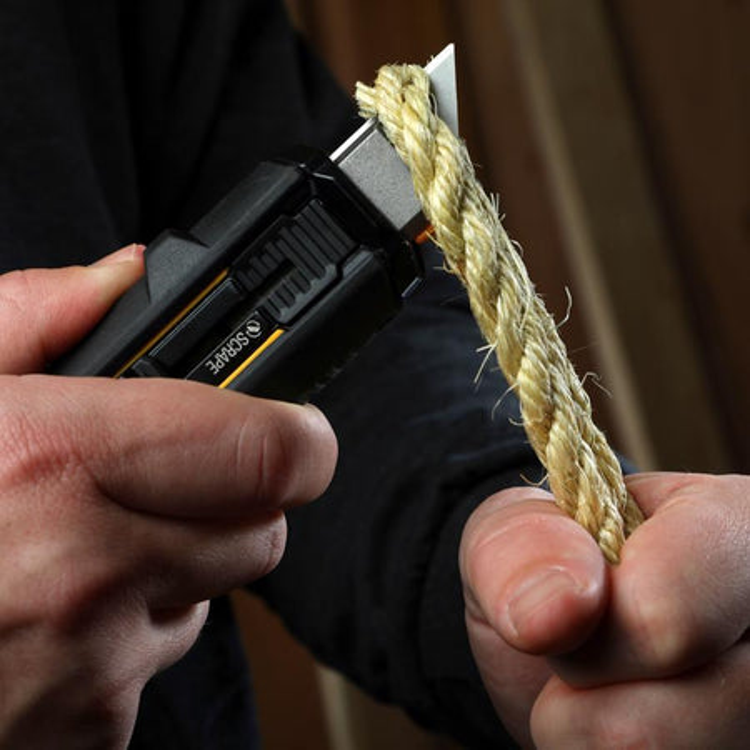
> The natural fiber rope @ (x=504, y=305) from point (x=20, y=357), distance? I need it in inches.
4.0 in.
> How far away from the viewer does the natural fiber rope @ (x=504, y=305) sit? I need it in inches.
12.7 in.
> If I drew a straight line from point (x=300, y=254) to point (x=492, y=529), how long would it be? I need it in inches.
2.8 in.
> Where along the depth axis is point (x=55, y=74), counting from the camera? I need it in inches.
18.7 in.
